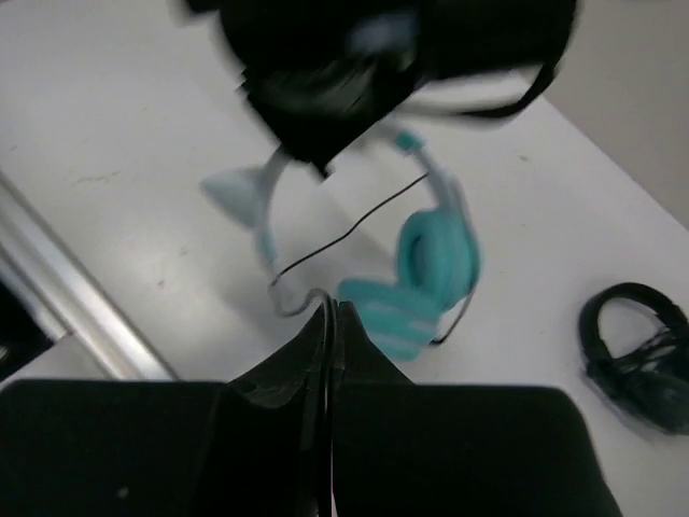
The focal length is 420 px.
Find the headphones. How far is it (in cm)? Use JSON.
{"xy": [644, 381], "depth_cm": 48.0}
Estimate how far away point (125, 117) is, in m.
0.49
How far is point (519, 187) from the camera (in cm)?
61.2
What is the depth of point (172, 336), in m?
0.41
